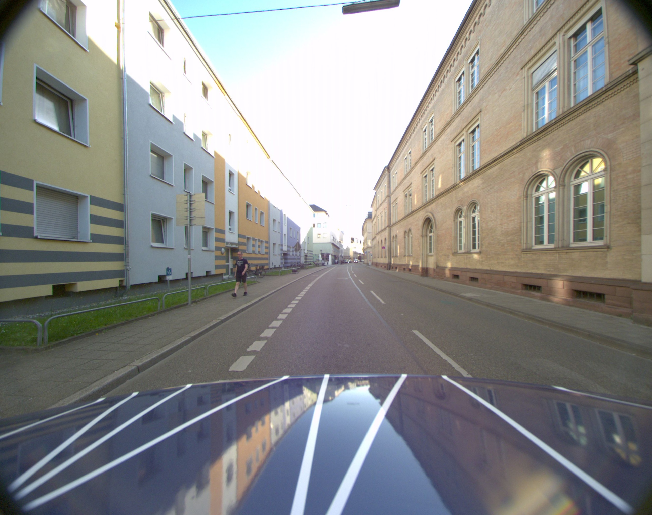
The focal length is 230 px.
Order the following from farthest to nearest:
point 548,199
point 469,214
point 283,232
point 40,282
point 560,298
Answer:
point 283,232
point 469,214
point 548,199
point 560,298
point 40,282

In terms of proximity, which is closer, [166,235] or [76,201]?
[76,201]

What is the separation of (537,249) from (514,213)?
169 centimetres

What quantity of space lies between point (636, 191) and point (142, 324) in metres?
12.2

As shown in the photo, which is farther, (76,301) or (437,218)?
(437,218)

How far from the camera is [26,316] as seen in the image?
541 centimetres

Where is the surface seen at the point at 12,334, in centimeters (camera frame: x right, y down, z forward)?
(-598, 140, 435)

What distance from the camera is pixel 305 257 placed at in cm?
4337

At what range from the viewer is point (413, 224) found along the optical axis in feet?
70.9

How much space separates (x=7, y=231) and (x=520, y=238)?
14977 millimetres

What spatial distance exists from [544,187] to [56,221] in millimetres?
15440

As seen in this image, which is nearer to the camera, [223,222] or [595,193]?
[595,193]

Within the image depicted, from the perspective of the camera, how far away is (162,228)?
10.1 m

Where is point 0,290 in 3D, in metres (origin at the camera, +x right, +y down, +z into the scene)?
(-6.93, 0.65, 4.86)

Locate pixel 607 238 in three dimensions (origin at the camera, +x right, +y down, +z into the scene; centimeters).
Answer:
(733, -58, 600)

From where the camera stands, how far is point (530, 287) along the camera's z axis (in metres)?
8.35

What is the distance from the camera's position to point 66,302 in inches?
248

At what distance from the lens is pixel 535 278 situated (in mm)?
8199

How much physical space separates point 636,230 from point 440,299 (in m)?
5.49

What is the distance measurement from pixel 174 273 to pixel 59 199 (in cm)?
463

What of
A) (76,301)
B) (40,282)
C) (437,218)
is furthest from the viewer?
(437,218)

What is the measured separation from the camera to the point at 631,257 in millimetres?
5513

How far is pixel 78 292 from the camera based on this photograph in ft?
21.0
